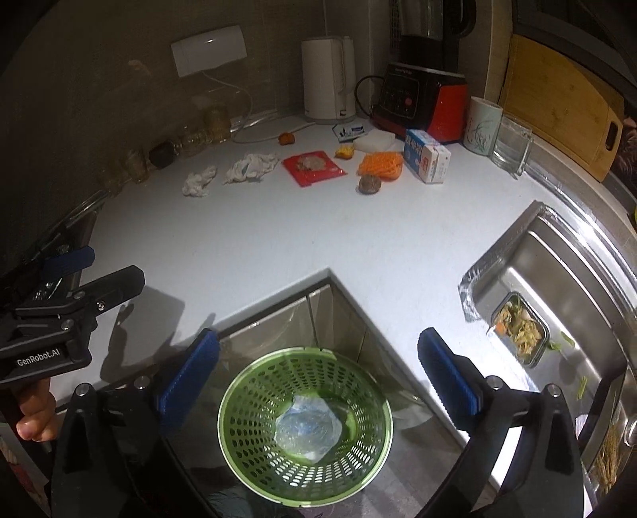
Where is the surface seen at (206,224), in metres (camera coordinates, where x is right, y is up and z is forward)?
(-0.175, 0.060, 0.359)

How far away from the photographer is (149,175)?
52.2 centimetres

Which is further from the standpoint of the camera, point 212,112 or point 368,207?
point 212,112

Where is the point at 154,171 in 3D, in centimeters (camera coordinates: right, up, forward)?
(-45.5, 25.4, 54.0)

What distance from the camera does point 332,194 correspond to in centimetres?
37.9

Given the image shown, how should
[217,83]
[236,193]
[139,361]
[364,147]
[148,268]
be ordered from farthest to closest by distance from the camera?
1. [217,83]
2. [364,147]
3. [236,193]
4. [148,268]
5. [139,361]

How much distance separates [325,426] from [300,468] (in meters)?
0.13

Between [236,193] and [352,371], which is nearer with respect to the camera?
[352,371]

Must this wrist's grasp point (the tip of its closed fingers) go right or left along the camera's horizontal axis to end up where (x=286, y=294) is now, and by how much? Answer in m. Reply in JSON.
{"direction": "left", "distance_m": 0.037}

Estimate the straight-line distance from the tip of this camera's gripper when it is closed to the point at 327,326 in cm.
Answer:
32.0

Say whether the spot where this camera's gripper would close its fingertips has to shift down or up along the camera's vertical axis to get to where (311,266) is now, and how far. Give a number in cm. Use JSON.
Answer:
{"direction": "up", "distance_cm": 3.2}

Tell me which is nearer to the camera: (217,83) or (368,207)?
(368,207)

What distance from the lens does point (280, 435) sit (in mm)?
481

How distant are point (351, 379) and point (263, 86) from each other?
2.568ft

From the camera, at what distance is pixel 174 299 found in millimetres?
273

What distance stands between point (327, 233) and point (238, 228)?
13.1 centimetres

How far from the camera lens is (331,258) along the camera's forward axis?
0.30m

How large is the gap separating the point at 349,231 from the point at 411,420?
28.1 centimetres

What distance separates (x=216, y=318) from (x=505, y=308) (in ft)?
1.86

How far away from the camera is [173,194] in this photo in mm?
436

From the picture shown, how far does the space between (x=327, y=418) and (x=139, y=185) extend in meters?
0.76

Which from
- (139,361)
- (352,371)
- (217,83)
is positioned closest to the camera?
(139,361)

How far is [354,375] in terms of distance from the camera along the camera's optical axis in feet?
1.21

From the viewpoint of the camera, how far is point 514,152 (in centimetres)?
39.4

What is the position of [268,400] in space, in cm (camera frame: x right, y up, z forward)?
(-10.5, -29.6, 46.1)

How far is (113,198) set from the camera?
48.8 centimetres

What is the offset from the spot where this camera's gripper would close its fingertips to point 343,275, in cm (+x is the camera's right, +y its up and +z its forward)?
(2.9, 2.1, 15.0)
